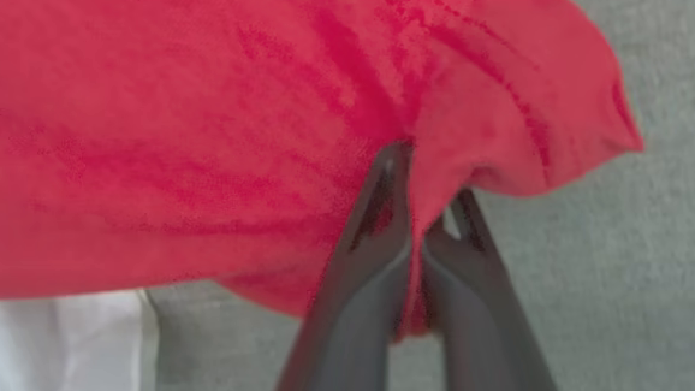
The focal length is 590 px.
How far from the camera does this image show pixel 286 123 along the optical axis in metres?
0.12

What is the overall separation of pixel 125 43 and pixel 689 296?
13.2 centimetres

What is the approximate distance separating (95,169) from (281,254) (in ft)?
0.14

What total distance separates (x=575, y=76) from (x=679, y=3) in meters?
0.03

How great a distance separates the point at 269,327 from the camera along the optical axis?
148mm

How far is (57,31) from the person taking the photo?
12.5 centimetres

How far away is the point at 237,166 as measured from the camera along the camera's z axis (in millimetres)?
127

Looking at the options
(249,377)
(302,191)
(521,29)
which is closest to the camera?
(521,29)

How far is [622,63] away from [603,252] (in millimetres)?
42

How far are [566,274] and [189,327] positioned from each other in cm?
9.0

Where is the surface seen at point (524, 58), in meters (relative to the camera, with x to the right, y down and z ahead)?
(0.032, -0.024, 0.102)

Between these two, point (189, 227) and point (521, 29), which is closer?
point (521, 29)

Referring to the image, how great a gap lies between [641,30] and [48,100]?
12.3cm

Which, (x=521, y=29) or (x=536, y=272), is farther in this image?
(x=536, y=272)

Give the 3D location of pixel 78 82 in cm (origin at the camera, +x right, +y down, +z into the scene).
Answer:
(-5.7, -2.4, 12.7)

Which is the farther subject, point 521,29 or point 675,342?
point 675,342

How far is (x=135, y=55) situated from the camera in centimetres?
12.4

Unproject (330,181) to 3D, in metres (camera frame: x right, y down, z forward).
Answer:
(-0.003, -0.003, 0.123)

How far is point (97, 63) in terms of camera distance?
125 millimetres

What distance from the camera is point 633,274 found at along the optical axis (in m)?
0.13

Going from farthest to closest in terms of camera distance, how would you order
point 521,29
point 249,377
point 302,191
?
1. point 249,377
2. point 302,191
3. point 521,29

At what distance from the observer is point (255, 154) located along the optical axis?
0.12 metres

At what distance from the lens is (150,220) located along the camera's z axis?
13.1 centimetres
